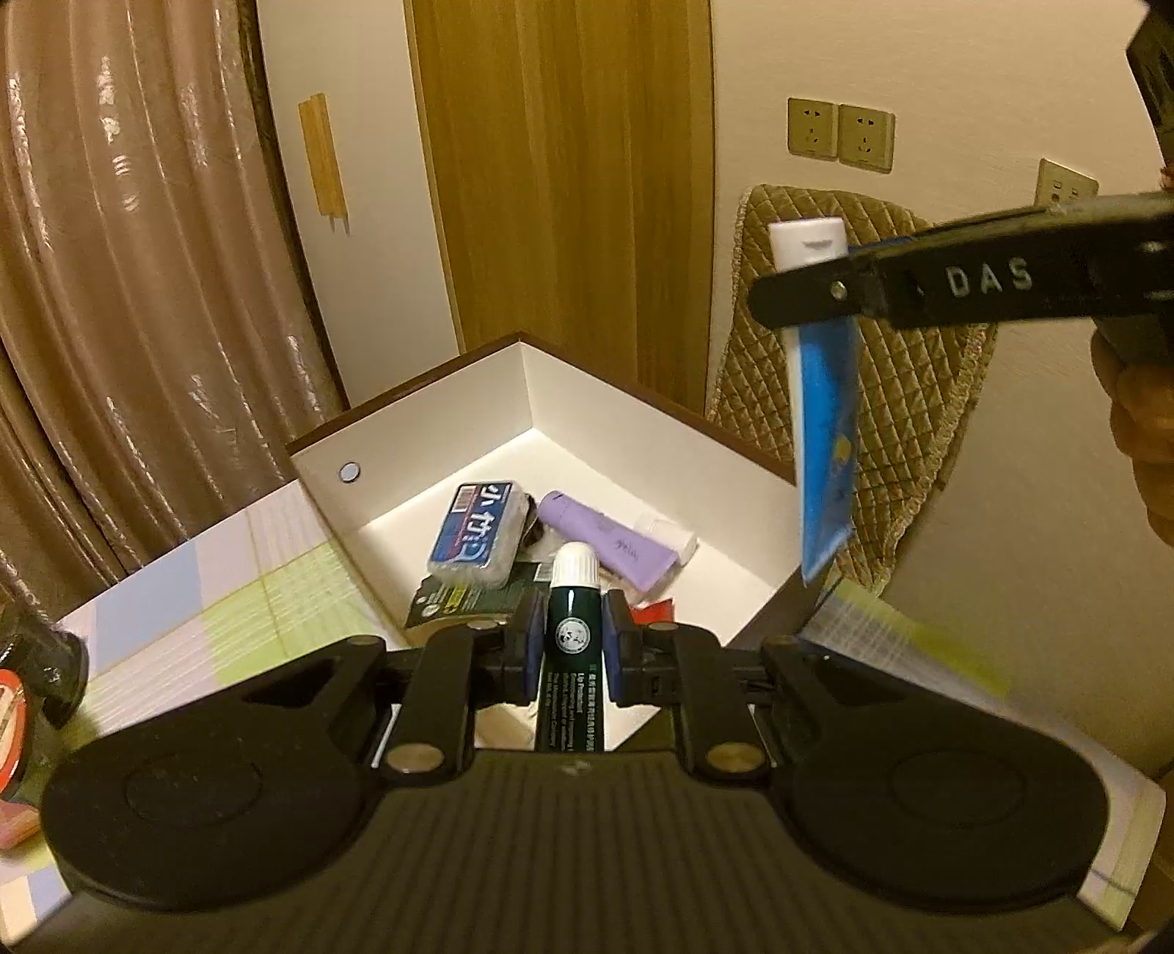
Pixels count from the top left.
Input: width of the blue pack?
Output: 6.1 cm
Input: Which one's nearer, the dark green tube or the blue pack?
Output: the dark green tube
